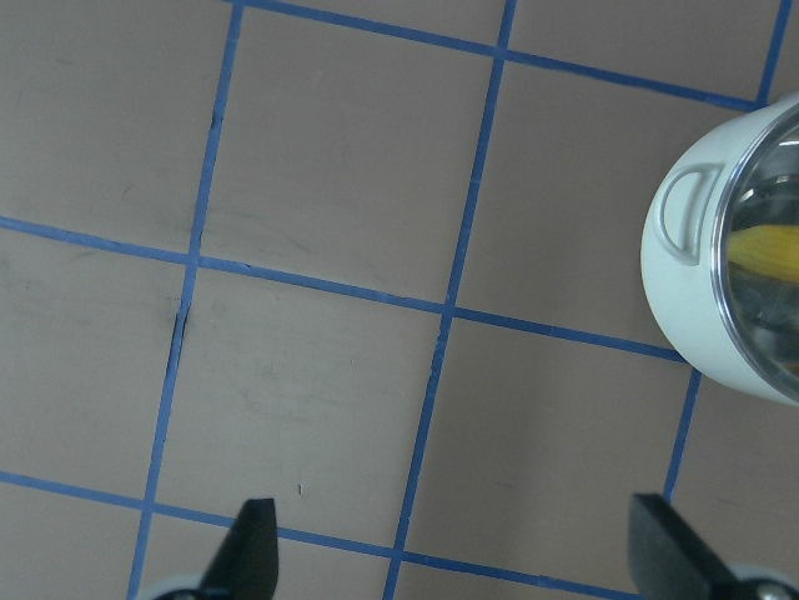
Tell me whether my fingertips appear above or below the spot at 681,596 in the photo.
above
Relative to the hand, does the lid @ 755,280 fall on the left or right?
right
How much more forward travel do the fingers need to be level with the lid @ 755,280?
around 318 mm
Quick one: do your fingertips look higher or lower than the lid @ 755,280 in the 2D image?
lower
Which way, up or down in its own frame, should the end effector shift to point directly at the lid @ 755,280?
up
